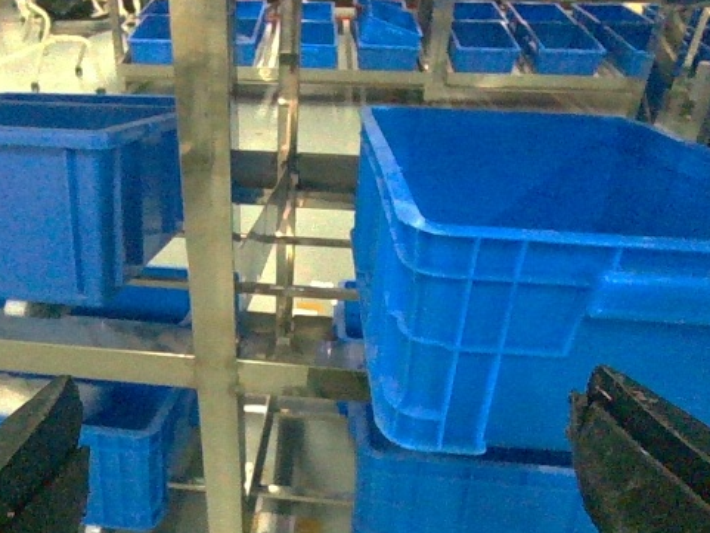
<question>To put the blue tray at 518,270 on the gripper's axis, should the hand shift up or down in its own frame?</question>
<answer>down</answer>
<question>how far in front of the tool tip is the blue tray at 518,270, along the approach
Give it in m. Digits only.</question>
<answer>0.209</answer>
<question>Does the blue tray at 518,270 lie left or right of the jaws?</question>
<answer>right</answer>
